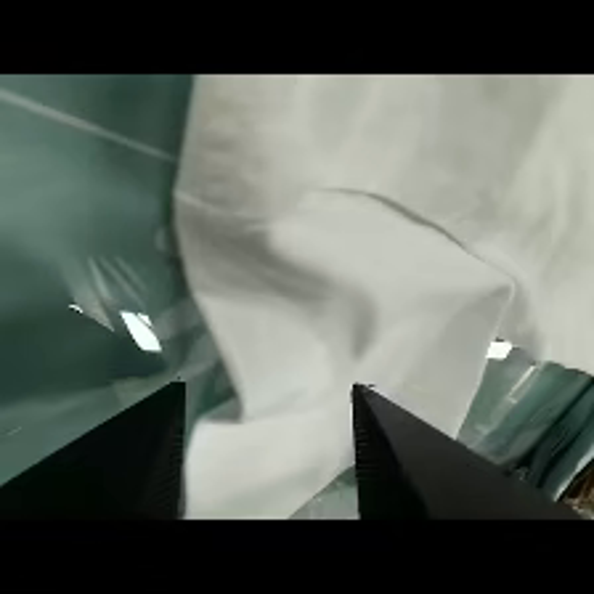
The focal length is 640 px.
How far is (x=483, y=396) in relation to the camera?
421 millimetres

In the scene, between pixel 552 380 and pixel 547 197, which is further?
pixel 552 380

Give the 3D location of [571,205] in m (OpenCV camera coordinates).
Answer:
(0.146, -0.051, 0.316)

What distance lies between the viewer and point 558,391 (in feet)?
1.79

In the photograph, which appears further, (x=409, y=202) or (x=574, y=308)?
(x=574, y=308)

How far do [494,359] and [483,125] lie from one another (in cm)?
20.0

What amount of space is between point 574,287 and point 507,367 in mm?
64

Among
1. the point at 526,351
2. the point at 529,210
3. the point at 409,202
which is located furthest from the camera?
the point at 526,351

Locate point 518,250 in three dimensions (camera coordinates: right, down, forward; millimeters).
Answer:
(117, -28, 309)

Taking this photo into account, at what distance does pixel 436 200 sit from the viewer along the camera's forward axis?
9.15 inches

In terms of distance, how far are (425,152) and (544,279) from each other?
0.18 m

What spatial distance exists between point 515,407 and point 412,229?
0.30 meters

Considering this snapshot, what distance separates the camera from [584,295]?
1.387ft

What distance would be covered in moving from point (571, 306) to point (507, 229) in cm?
16.4

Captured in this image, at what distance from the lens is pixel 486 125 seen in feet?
0.74

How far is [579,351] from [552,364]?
37mm

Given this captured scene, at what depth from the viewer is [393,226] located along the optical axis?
0.23 meters

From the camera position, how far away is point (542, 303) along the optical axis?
0.38m

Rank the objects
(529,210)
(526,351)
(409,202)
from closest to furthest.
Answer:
(409,202), (529,210), (526,351)

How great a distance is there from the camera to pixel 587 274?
39.8 centimetres

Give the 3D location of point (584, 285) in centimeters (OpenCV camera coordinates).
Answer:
(19.8, -1.4, 41.0)

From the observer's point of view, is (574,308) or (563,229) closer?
(563,229)

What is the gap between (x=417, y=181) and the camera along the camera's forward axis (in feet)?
0.71
